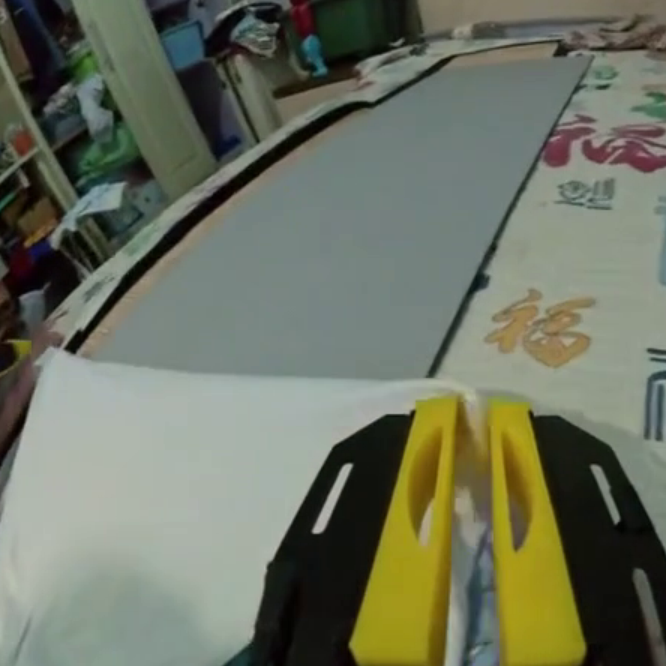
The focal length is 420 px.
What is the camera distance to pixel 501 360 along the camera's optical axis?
0.419 m

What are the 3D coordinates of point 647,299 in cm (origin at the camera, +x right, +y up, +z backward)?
(35.0, 5.4, -39.5)

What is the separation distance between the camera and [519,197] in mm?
659

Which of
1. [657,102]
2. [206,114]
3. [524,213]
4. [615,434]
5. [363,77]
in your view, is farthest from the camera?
[206,114]

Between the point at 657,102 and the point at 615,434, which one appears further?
the point at 657,102

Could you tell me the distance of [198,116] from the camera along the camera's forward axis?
4.835m

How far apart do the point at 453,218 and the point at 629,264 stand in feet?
0.948

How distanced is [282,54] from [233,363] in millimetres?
3977

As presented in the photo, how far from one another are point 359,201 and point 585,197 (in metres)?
0.423

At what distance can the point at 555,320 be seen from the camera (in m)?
0.428

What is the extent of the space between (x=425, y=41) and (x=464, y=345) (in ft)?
11.719

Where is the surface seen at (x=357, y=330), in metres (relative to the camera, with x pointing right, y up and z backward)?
(0.030, 0.003, -0.535)

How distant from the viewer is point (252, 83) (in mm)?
3682

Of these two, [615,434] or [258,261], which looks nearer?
[615,434]

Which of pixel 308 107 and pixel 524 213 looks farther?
pixel 308 107

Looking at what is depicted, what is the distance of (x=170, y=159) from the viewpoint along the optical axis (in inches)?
176.21

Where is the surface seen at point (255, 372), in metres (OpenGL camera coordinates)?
(-0.100, -0.048, -0.554)

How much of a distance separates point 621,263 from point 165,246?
3.617ft

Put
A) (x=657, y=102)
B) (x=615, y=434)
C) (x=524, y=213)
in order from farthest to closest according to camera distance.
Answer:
(x=657, y=102) > (x=524, y=213) > (x=615, y=434)

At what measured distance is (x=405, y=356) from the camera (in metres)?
0.467

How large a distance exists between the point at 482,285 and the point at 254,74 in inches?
157.01

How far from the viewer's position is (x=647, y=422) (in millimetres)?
294

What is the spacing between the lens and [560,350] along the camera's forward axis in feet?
1.297
